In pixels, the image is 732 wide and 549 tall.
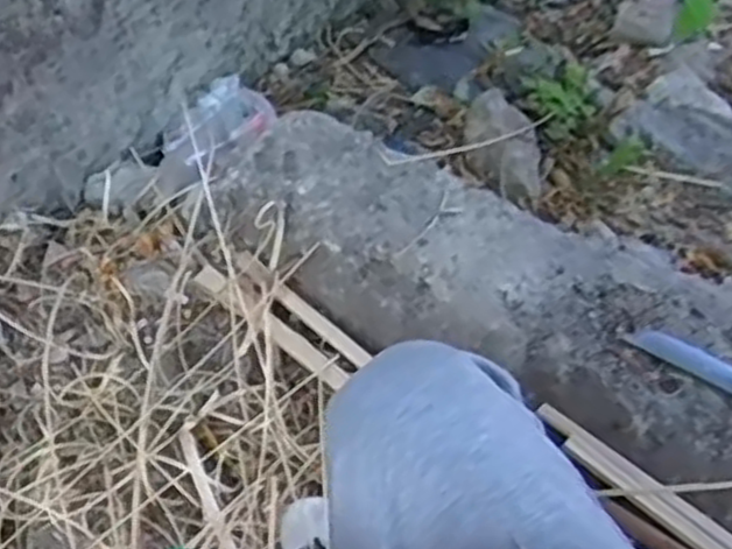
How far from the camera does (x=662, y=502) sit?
0.84m

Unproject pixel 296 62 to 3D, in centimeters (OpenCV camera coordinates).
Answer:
(-11.5, -34.3, 144.0)

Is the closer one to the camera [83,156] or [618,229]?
[83,156]

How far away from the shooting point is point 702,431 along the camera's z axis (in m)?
0.86

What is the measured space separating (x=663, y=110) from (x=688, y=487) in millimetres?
792

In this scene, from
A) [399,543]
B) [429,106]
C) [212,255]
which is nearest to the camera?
[399,543]

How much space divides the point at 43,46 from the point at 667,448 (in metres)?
0.76

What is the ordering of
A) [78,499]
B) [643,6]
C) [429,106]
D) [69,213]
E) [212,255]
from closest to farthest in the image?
[78,499]
[212,255]
[69,213]
[429,106]
[643,6]

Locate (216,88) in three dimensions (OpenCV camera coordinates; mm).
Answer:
(-213, -261, 1238)

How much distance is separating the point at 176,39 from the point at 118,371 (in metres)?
0.47

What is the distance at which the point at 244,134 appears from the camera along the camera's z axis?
3.916 feet

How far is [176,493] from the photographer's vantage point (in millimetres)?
850

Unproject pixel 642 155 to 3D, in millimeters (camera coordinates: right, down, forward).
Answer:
(397, -170, 1314)

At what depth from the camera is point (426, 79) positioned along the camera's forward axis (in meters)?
1.47

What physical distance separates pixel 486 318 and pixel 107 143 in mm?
525

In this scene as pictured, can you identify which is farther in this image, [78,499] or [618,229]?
[618,229]

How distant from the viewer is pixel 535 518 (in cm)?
47.1

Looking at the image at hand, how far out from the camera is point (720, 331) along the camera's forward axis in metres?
0.91

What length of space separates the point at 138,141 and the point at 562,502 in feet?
2.74

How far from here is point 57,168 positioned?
1029 millimetres

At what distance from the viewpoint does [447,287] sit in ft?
3.07

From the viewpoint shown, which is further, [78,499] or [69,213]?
[69,213]

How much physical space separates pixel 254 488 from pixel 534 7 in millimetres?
1231
